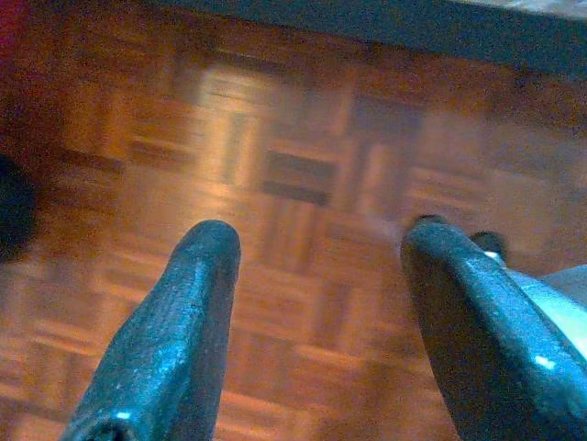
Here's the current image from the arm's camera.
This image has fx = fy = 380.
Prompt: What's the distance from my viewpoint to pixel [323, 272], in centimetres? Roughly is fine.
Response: 67 cm

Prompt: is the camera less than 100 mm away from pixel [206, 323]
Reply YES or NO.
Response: YES

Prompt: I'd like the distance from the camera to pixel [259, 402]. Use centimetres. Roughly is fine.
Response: 69 cm

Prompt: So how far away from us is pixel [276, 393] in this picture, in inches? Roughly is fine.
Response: 27 in

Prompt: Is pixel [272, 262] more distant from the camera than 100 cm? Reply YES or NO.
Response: NO

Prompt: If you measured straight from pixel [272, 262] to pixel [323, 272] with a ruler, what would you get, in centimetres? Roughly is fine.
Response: 9 cm

